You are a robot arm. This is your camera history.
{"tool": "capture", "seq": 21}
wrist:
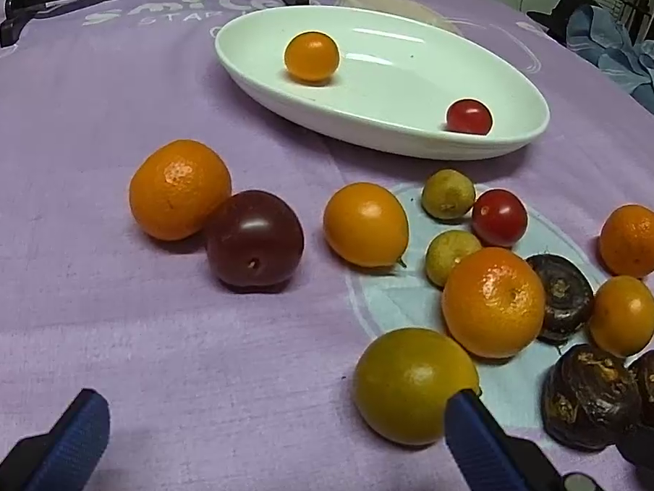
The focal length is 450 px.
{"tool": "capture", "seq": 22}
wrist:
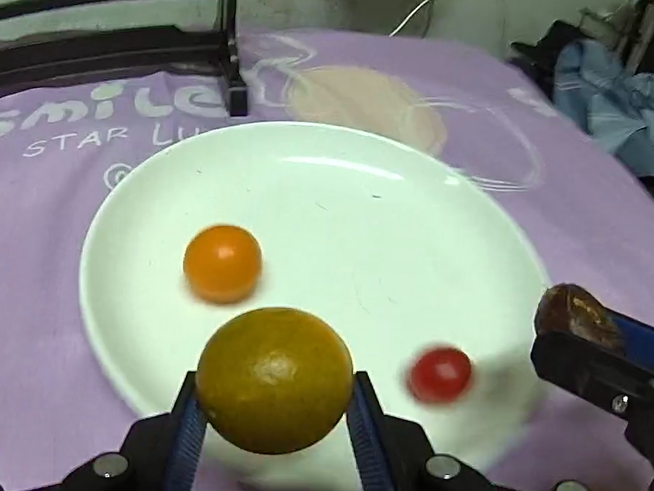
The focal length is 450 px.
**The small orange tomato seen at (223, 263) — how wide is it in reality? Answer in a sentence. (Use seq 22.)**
Width-wise, the small orange tomato seen at (223, 263) comes in at 3.9 cm.

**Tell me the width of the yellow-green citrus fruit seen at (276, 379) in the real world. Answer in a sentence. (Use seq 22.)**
To fit around the yellow-green citrus fruit seen at (276, 379), the fingers should spread 4.1 cm.

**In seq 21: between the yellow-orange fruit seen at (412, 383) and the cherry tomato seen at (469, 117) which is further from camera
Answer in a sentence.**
Between the yellow-orange fruit seen at (412, 383) and the cherry tomato seen at (469, 117), the object deeper in the scene is the cherry tomato.

